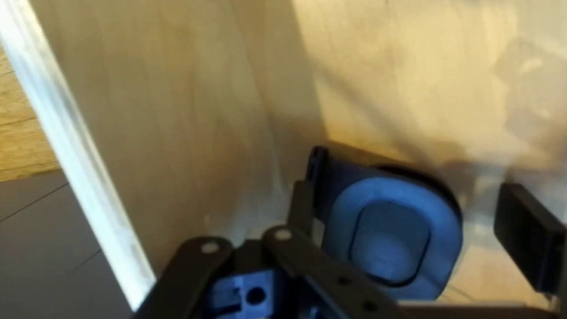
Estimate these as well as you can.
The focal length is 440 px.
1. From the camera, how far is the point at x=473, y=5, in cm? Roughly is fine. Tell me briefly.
The depth of the point at x=473, y=5 is 14 centimeters.
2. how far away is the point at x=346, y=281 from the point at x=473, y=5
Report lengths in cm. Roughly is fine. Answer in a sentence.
A string stretched from the point at x=473, y=5 to the point at x=346, y=281 would measure 10 centimeters.
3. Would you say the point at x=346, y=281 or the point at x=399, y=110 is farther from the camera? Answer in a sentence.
Between the point at x=399, y=110 and the point at x=346, y=281, the one that lies farther from the camera is the point at x=399, y=110.
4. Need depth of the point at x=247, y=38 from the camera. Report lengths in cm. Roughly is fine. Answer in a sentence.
Along the camera's viewing axis, the point at x=247, y=38 is 17 centimeters out.
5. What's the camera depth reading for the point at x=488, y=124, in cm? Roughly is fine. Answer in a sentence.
The estimated depth of the point at x=488, y=124 from the camera is 15 centimeters.
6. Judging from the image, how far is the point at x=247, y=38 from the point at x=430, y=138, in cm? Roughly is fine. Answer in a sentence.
The Euclidean distance from the point at x=247, y=38 to the point at x=430, y=138 measures 8 centimeters.
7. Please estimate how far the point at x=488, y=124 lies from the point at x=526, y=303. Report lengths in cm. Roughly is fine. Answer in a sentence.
The distance of the point at x=488, y=124 from the point at x=526, y=303 is about 8 centimeters.
